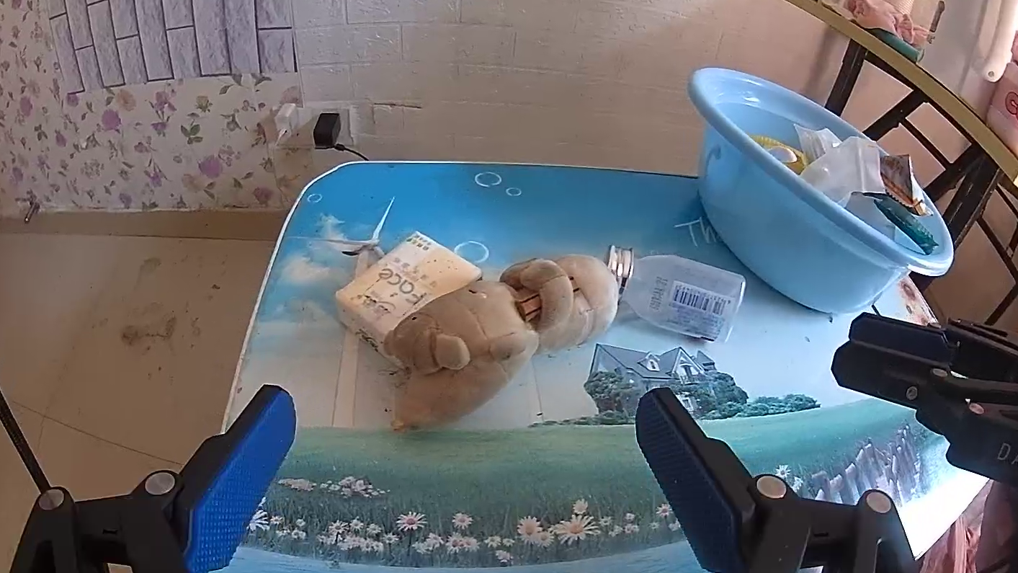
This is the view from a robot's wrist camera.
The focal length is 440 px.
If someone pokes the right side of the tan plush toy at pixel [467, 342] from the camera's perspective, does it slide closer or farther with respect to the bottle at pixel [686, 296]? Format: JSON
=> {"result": "farther"}
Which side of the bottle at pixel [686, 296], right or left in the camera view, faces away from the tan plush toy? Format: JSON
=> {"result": "right"}
